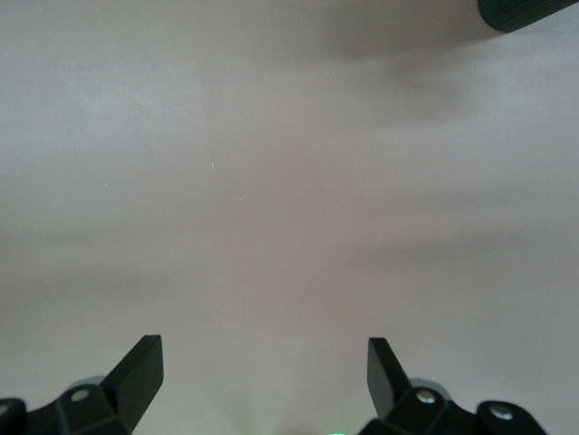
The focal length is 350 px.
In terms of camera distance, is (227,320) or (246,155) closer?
(246,155)

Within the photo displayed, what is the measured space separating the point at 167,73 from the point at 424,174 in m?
0.42

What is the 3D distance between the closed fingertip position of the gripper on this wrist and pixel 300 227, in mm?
405

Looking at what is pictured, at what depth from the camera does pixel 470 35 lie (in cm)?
49.8

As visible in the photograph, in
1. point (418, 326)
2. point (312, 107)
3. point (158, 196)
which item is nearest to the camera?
point (312, 107)

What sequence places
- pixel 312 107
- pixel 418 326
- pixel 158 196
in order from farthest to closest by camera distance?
pixel 418 326 → pixel 158 196 → pixel 312 107

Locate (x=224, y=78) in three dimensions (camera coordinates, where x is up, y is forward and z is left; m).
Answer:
(0.207, 0.515, 0.099)

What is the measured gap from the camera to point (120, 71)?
0.52 meters

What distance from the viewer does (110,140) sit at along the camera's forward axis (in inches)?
21.17

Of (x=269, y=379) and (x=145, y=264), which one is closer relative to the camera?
(x=145, y=264)

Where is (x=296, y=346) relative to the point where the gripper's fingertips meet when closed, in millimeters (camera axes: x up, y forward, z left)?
(-164, 450, -19)

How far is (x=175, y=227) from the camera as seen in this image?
568 millimetres

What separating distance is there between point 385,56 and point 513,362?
562 mm

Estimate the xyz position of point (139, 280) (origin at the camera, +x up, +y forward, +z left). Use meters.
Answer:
(-0.104, 0.590, 0.257)

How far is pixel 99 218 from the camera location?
22.29 inches

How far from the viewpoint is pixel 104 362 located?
62.7 centimetres

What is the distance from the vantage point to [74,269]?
1.925 ft

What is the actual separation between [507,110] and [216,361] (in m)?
0.63

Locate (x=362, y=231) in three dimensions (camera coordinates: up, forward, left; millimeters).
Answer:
(-20, 565, -114)

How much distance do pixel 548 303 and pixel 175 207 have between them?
25.32 inches

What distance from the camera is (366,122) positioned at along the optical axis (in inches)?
20.75

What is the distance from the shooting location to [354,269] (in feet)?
1.90

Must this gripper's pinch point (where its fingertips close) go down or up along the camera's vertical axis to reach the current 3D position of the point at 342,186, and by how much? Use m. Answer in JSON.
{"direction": "up", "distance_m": 0.111}

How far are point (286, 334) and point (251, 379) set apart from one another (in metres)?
0.11

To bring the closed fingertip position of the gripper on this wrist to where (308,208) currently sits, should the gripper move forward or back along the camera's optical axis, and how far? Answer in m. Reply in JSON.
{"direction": "forward", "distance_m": 0.394}

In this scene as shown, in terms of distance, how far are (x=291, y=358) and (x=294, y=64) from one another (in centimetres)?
48.4

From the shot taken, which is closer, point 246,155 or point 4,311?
point 246,155
